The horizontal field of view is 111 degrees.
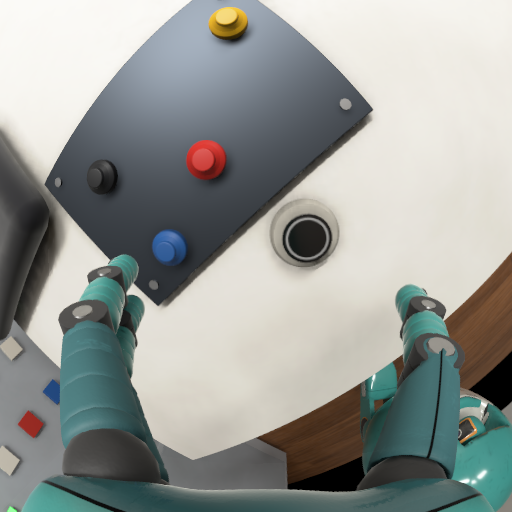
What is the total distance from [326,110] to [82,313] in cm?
34.1

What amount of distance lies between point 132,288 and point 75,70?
39.8 cm

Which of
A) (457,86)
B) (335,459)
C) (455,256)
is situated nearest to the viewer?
(457,86)

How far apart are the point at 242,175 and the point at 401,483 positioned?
1.114 feet

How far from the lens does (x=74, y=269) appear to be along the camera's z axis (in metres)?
0.41

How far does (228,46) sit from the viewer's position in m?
0.27

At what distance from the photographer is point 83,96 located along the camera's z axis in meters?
0.31

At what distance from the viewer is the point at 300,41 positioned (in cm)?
26.5

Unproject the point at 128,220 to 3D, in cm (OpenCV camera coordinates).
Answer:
(-18.9, -5.3, 35.9)

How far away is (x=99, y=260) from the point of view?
40.4 centimetres

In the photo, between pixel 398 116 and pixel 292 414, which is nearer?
pixel 398 116

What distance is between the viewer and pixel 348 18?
0.26 meters

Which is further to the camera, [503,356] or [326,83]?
[503,356]

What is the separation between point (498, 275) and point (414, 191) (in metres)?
1.61

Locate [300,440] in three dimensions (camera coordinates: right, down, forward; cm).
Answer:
(35.9, 149.0, 175.3)

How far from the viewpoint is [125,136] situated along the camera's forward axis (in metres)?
0.32

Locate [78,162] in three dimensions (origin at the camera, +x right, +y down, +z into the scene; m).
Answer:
(-0.277, -0.146, 0.329)

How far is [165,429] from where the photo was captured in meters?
0.57

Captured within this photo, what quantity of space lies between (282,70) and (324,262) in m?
0.28

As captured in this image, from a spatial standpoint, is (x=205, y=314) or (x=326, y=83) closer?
(x=326, y=83)

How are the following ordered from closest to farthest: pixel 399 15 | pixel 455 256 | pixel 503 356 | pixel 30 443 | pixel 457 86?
1. pixel 399 15
2. pixel 457 86
3. pixel 455 256
4. pixel 30 443
5. pixel 503 356

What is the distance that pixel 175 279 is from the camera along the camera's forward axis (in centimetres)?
38.8

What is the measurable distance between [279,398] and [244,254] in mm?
324
